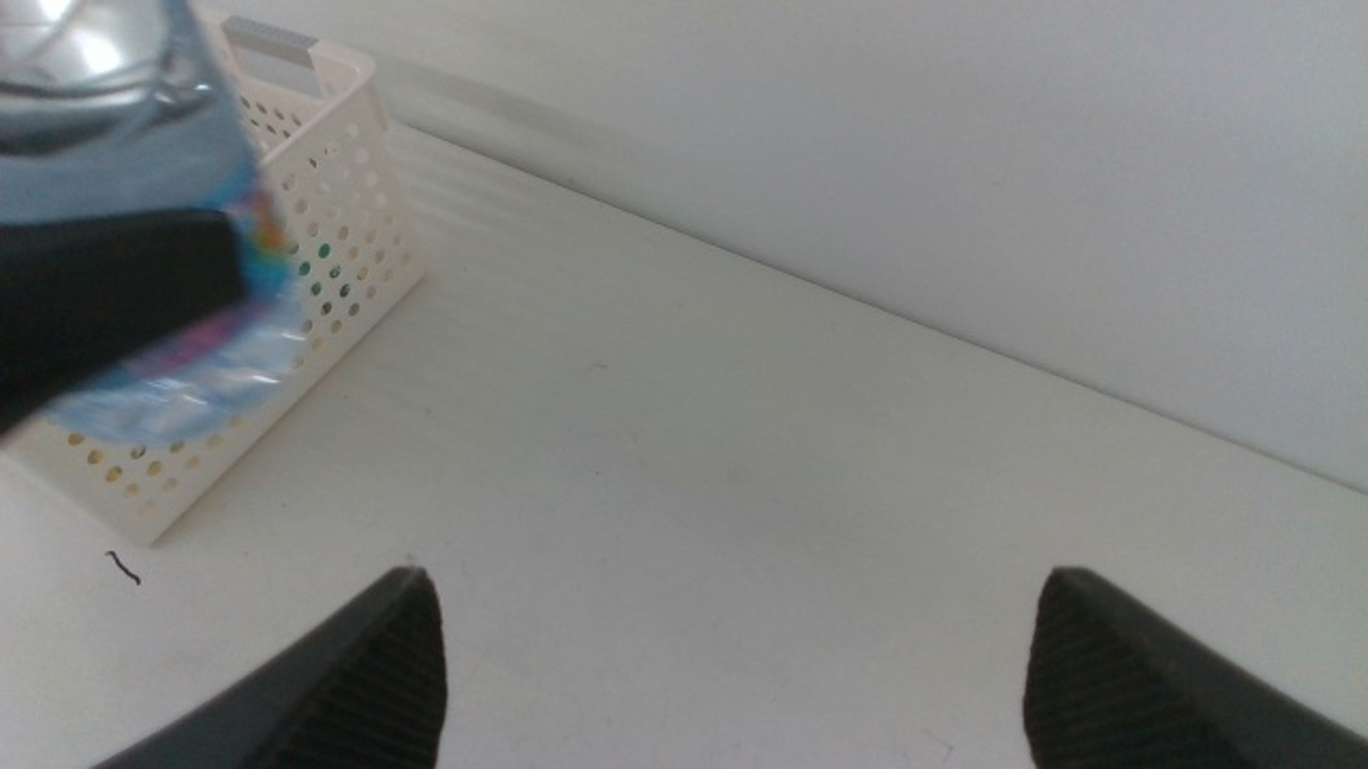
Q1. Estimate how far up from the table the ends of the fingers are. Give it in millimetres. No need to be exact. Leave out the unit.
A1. 294

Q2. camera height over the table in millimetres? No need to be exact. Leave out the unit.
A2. 406

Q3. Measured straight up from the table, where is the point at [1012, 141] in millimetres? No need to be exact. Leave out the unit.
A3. 130

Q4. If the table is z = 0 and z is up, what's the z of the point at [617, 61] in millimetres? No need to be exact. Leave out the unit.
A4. 114

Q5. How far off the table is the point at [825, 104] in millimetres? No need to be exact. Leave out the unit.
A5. 124

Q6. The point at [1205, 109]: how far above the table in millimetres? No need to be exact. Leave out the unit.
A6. 168

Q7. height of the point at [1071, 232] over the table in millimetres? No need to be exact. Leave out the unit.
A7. 91

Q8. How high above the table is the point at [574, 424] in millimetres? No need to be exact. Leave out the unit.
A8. 0

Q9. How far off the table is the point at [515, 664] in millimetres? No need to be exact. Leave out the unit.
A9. 0

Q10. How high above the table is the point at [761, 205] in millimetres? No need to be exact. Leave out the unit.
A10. 44

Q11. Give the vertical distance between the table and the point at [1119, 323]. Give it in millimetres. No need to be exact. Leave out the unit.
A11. 44

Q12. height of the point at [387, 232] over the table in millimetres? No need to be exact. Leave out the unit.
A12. 51

